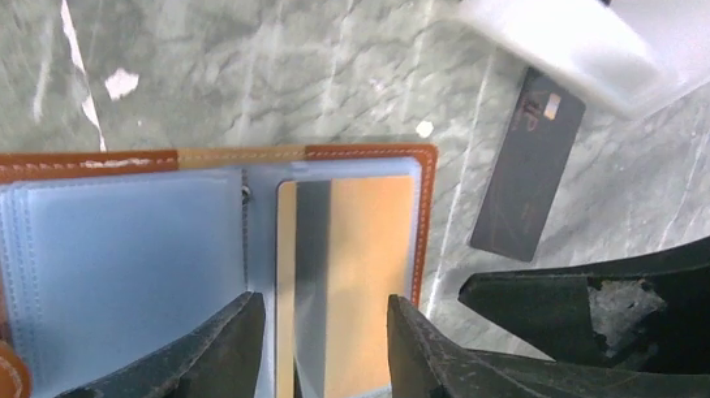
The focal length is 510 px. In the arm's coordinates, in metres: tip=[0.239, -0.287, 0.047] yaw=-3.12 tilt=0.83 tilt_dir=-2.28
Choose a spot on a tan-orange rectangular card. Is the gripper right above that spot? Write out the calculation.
Tan-orange rectangular card: pixel (366, 280)
Where the gripper would land: (296, 278)
Offset right in the image ≈ 0.029 m
Offset up in the image ≈ -0.007 m
Image right, in the arm's axes = (cos(yaw), sin(yaw)) = (cos(-3.12), sin(-3.12)) = (-1.000, -0.022)
Image up, in the arm's axes = (-sin(yaw), cos(yaw)) = (0.022, -1.000)
Move = offset right · image right + offset up · image up = 0.029 · (-1.000, -0.022) + (-0.007) · (0.022, -1.000) = (-0.029, 0.006) m
Goal = tip + move = (0.239, -0.287) + (-0.029, 0.006) = (0.210, -0.281) m
Distance to move = √((-0.029)² + 0.006²) = 0.030 m
Lined up (within 0.02 m)? 0.030 ≥ 0.02, so no
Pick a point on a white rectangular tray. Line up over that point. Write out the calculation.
White rectangular tray: pixel (555, 26)
Where the gripper would land: (296, 278)
Offset right in the image ≈ 0.085 m
Offset up in the image ≈ 0.081 m
Image right, in the arm's axes = (cos(yaw), sin(yaw)) = (cos(-3.12), sin(-3.12)) = (-1.000, -0.022)
Image up, in the arm's axes = (-sin(yaw), cos(yaw)) = (0.022, -1.000)
Move = offset right · image right + offset up · image up = 0.085 · (-1.000, -0.022) + 0.081 · (0.022, -1.000) = (-0.083, -0.083) m
Goal = tip + move = (0.239, -0.287) + (-0.083, -0.083) = (0.156, -0.370) m
Distance to move = √((-0.083)² + (-0.083)²) = 0.117 m
Lined up already (within 0.02 m)? 0.117 ≥ 0.02, so no
